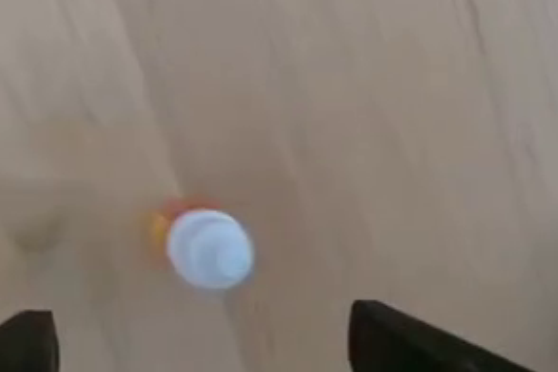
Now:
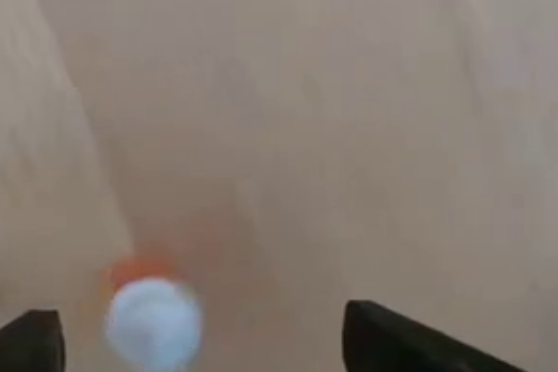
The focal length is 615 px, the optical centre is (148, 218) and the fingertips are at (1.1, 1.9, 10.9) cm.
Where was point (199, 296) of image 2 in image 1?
[247, 227]
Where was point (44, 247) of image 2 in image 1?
[100, 186]
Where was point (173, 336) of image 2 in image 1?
[231, 255]
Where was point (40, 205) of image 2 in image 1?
[97, 149]
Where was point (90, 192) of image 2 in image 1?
[142, 138]
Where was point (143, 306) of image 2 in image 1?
[201, 230]
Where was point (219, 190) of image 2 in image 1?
[258, 138]
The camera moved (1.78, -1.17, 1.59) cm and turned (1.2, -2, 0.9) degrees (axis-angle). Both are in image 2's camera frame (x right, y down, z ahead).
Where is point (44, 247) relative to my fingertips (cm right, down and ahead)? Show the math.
Match in image 1: (100, 186)
Lens distortion: small
With the camera's turn undone = (100, 186) rotated by (-1.2, 2, -0.9) degrees = (121, 200)
Parallax in x = 121 - 44 = 77 px
Pixels from centre = 121 - 148 = -27 px
Depth = (focal length · move right - pixels from centre · move ahead) / parallax = (615 · 1.78 - (-27) · 1.59) / 77 = (1094.7 - (-42.93)) / 77 = 1137.63 / 77 = 14.8 cm
Right of the camera = (x - centre x) · depth / focal length = (44 - 148) · 14.8 / 615 = -2.5 cm
Down from the camera = (y - centre y) · depth / focal length = (247 - 218) · 14.8 / 615 = 0.7 cm
From the fingertips = (right, down, depth) - fingertips = (-2.5, 0.7, 14.8) - (1.1, 1.9, 10.9) = (-3.6, -1.2, 3.9) cm
If I closed now, would that point be between the fingertips? no
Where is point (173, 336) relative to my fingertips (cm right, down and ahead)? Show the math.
Match in image 1: (231, 255)
Lens distortion: small
With the camera's turn undone = (231, 255) rotated by (-1.2, 2, -0.9) degrees = (254, 267)
Parallax in x = 254 - 173 = 81 px
Pixels from centre = 254 - 148 = 106 px
Depth = (focal length · move right - pixels from centre · move ahead) / parallax = (615 · 1.78 - 106 · 1.59) / 81 = (1094.7 - 168.54) / 81 = 926.16 / 81 = 11.4 cm
Right of the camera = (x - centre x) · depth / focal length = (173 - 148) · 11.4 / 615 = 0.5 cm
Down from the camera = (y - centre y) · depth / focal length = (336 - 218) · 11.4 / 615 = 2.2 cm
From the fingertips = (right, down, depth) - fingertips = (0.5, 2.2, 11.4) - (1.1, 1.9, 10.9) = (-0.6, 0.3, 0.5) cm
If I closed now, would that point be between the fingertips? yes
